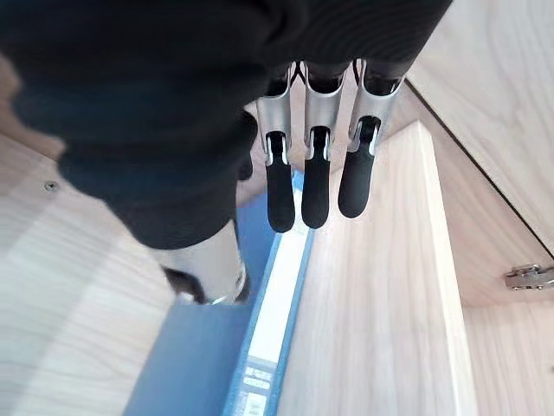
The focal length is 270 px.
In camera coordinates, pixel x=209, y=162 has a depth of 6.2 centimetres.
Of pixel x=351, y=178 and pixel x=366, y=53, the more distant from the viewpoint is pixel x=351, y=178.
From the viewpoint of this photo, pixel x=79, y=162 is 5.8 centimetres away.
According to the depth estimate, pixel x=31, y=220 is 33.9 centimetres from the camera.
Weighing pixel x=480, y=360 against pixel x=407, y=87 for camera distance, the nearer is pixel x=407, y=87.
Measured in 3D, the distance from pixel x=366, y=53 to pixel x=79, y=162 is 6.9 centimetres.
